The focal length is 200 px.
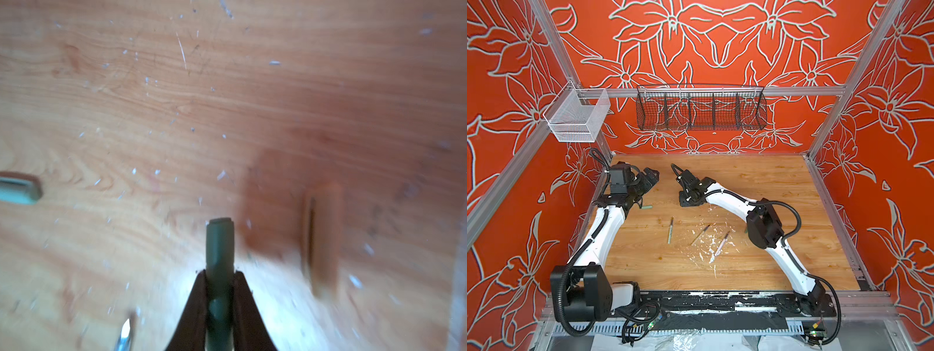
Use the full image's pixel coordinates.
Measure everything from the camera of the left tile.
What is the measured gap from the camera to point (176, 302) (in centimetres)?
13.6

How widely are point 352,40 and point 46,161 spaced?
23.2cm

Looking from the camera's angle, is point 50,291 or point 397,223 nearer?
point 397,223

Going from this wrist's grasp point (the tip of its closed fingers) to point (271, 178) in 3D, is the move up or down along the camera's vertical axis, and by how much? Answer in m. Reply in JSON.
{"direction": "up", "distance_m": 0.046}

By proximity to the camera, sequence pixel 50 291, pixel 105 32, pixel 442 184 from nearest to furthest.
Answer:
pixel 442 184 → pixel 105 32 → pixel 50 291

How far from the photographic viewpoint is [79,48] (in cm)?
14.2

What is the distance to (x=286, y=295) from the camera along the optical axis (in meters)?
0.12

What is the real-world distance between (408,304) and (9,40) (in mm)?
338

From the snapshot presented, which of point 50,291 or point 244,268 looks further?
point 50,291

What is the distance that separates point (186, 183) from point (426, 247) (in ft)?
0.45

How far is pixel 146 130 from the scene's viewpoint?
5.30 inches

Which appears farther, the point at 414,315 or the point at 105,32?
the point at 105,32

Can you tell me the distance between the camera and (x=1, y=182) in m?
0.15

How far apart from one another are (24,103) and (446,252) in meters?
0.30

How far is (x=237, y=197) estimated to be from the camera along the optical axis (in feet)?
0.41

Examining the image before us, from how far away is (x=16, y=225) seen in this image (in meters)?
0.16

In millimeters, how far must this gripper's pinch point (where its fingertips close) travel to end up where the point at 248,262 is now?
35

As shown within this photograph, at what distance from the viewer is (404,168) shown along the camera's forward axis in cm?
10.9

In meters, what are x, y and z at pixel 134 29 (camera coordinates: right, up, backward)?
(-0.071, 0.098, -0.133)

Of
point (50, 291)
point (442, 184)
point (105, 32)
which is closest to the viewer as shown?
point (442, 184)

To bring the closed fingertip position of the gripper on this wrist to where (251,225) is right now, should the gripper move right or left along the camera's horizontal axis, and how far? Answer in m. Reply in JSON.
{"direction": "right", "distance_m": 0.018}

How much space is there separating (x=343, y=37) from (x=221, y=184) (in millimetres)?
104

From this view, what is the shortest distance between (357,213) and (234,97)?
95 millimetres

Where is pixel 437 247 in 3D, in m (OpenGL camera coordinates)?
(0.104, -0.034, -0.109)

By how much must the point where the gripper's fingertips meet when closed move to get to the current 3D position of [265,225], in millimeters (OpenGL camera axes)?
(27, 19, -27)

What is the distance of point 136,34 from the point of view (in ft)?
0.43

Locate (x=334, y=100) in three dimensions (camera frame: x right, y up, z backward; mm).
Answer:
(57, 40, -113)
